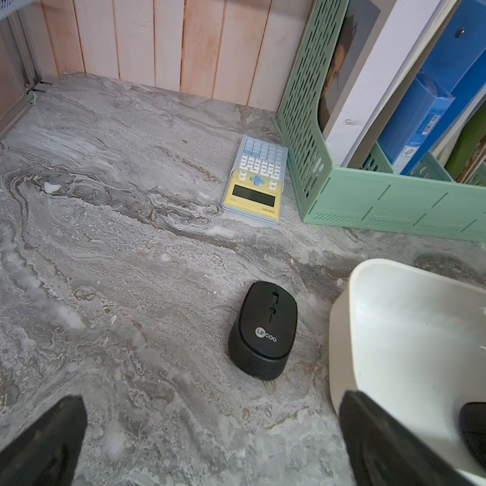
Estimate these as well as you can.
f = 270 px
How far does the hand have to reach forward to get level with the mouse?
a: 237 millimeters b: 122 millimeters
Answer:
b
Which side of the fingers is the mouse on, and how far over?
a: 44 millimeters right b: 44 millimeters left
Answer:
a
